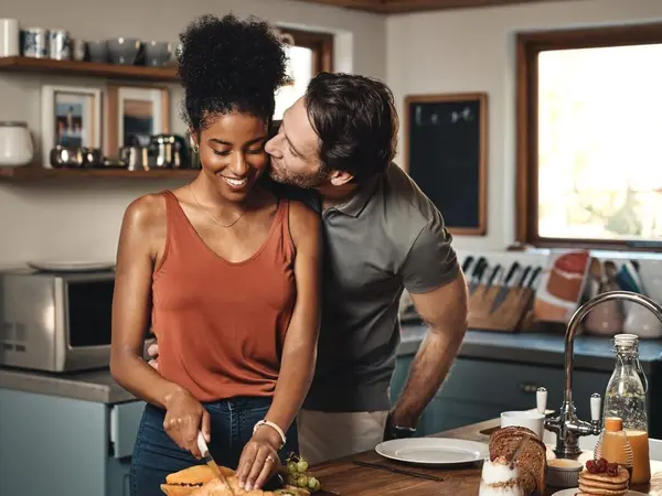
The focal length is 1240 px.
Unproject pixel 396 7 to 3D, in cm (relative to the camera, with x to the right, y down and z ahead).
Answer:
(30, -109, 561)

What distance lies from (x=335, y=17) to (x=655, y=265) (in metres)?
1.76

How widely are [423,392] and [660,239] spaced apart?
246 centimetres

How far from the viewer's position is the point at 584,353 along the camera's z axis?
4579mm

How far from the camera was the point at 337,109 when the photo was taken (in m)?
2.60

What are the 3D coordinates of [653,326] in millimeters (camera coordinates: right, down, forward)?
(1303, 318, 5009)

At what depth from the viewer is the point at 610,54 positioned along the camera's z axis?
5.37m

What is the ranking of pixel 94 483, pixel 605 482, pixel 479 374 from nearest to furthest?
1. pixel 605 482
2. pixel 94 483
3. pixel 479 374

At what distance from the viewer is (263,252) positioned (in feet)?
8.70

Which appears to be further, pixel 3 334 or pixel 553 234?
pixel 553 234

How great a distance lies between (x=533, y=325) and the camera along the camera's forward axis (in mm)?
5278

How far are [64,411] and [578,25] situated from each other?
108 inches

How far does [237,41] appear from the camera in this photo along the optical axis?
262 centimetres

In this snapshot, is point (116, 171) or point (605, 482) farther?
point (116, 171)

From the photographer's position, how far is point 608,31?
209 inches

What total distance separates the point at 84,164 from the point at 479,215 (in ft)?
6.45

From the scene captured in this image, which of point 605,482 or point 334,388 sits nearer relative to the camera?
point 605,482

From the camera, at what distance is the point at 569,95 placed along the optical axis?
5501mm

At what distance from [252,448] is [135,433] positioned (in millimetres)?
1627

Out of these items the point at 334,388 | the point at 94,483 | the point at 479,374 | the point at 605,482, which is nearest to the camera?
the point at 605,482

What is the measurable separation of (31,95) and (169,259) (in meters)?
1.99

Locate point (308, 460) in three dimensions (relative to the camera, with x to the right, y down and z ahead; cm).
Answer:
(-6, 54, 315)

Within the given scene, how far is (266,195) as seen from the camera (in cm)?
276
